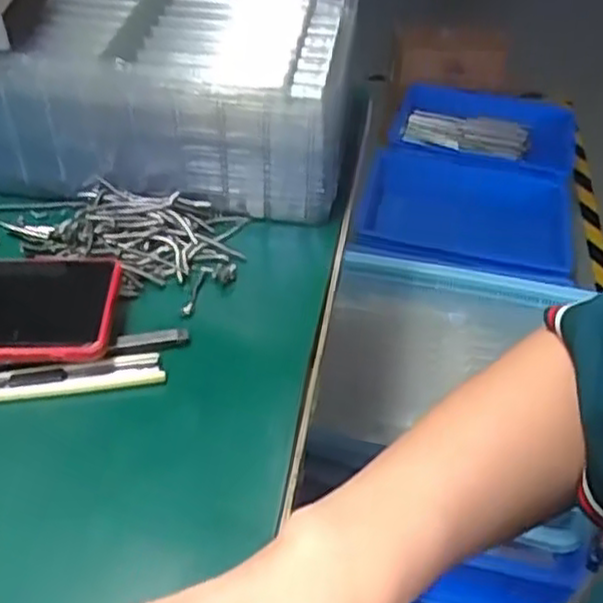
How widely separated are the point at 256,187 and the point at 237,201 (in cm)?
1.9

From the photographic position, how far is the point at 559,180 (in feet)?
5.156

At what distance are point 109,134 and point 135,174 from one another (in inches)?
1.36

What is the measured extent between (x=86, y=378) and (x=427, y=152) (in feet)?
4.167

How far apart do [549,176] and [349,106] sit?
1.144 metres

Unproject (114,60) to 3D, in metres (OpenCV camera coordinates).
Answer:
(-0.113, -0.146, 0.455)

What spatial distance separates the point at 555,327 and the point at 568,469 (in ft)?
0.223

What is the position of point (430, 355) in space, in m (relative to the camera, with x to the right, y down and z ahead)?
(0.139, 0.058, 0.805)

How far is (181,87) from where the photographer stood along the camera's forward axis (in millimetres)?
444

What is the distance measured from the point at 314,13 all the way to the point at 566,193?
3.992 ft

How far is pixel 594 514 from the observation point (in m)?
0.324

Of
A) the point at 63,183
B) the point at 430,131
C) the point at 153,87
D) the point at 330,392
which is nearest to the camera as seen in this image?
the point at 153,87

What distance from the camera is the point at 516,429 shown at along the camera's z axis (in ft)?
1.030

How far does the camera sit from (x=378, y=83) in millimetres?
2035

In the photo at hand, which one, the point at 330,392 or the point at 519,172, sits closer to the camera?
the point at 330,392

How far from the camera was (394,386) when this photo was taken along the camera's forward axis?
2.585 feet

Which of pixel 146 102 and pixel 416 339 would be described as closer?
pixel 146 102

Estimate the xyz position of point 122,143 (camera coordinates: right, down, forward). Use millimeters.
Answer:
(-115, -101, 482)

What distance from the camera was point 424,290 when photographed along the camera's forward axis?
2.851 ft

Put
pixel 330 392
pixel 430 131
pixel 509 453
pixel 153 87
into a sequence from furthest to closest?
pixel 430 131, pixel 330 392, pixel 153 87, pixel 509 453

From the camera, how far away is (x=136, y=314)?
17.96 inches

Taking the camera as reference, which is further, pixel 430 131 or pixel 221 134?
pixel 430 131

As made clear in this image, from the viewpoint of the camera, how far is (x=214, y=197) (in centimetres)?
50.3
